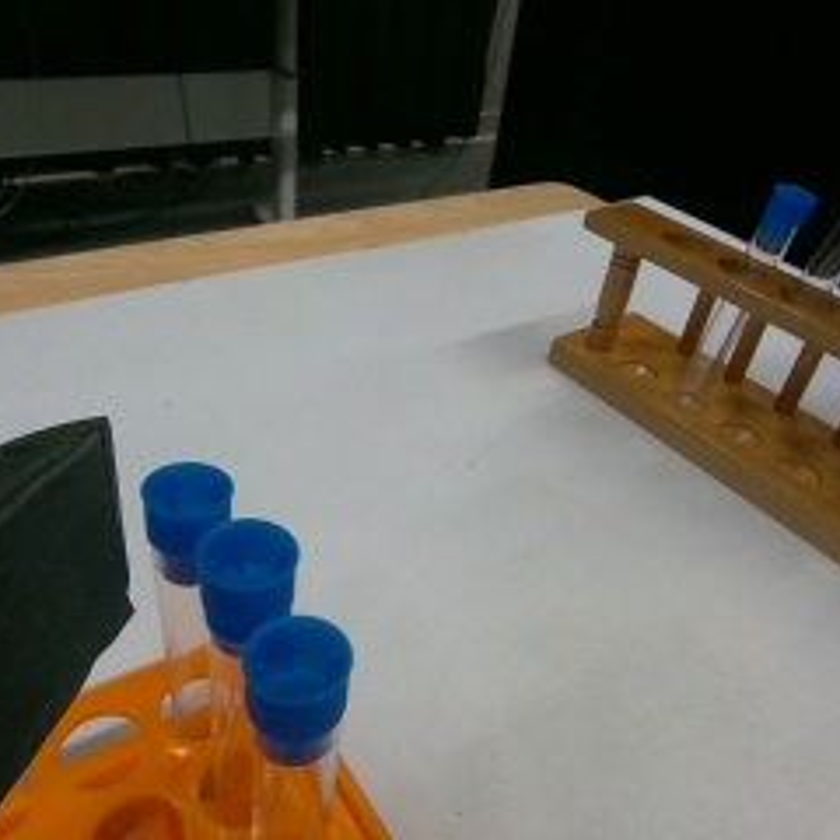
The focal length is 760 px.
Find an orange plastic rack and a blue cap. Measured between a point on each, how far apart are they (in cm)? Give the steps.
Orange plastic rack: pixel (106, 778), depth ≈ 16.0 cm
Blue cap: pixel (299, 652), depth ≈ 11.6 cm
Difference in the image plane ≈ 6.3 cm
Depth difference = 16.0 - 11.6 = 4.4 cm
Straight-line distance = √(difference in the image plane² + depth difference²) = √(6.3² + 4.4²) = 7.7 cm
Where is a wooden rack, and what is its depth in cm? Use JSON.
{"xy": [792, 460], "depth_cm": 33.7}
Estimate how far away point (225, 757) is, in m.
0.15
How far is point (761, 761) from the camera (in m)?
0.23
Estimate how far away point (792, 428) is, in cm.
35.6
